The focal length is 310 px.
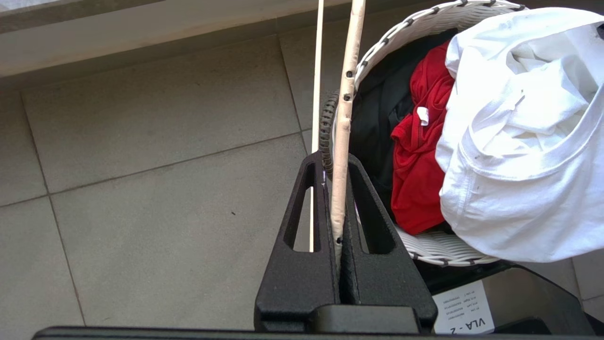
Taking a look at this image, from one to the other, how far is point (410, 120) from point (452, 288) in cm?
29.6

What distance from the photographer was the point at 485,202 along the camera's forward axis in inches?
13.71

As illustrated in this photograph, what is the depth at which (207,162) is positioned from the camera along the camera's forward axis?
71.2cm

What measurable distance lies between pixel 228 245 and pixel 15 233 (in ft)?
1.540

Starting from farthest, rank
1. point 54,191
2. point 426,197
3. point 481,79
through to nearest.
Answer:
point 54,191 > point 426,197 > point 481,79

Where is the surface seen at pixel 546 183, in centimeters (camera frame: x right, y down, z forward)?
(26.1, 1.2, 32.9)

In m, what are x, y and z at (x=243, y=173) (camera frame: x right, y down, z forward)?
(-0.140, 0.002, 0.719)

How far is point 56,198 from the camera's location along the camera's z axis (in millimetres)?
688

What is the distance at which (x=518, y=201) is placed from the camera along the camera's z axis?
0.334 m

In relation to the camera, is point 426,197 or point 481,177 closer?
point 481,177

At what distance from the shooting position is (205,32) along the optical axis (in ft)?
2.067

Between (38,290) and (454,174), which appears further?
(38,290)

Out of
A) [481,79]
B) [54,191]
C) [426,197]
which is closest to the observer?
[481,79]

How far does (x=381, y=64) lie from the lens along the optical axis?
0.464 metres

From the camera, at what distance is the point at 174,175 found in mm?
707

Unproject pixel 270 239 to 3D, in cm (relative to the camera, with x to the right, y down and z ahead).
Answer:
(-7.8, 15.7, 72.7)

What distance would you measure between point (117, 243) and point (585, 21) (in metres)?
0.872

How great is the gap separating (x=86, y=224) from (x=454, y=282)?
0.768 m

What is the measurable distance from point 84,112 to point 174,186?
0.256m

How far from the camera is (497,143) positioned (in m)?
0.330

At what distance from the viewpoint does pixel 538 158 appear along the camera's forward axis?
0.319 meters

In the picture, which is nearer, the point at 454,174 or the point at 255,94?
the point at 454,174

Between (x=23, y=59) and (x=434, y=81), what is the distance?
0.715 m
